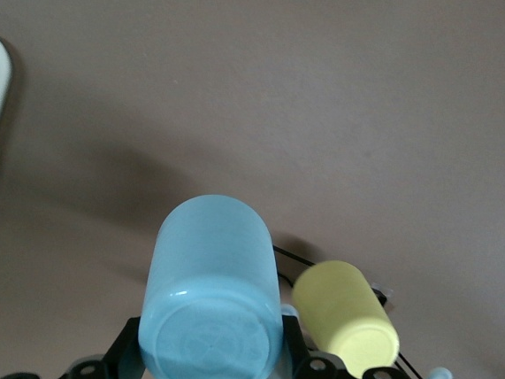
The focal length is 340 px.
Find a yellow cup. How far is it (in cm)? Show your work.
Location: (343, 315)
Edges: (312, 338), (377, 300)
Apparent size = √((377 - 312)² + (338 - 300)²) = 75 px
Actual size ≈ 6.3 cm
Distance = focal length × actual size / apparent size = 340 × 6.3 / 75 = 28.6 cm
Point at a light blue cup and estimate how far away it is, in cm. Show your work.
Location: (210, 331)
Edges: (147, 287), (280, 311)
Apparent size = √((280 - 147)² + (311 - 287)²) = 135 px
Actual size ≈ 5.5 cm
Distance = focal length × actual size / apparent size = 340 × 5.5 / 135 = 13.9 cm
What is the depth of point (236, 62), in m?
0.35
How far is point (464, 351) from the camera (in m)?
0.47
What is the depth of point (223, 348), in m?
0.13
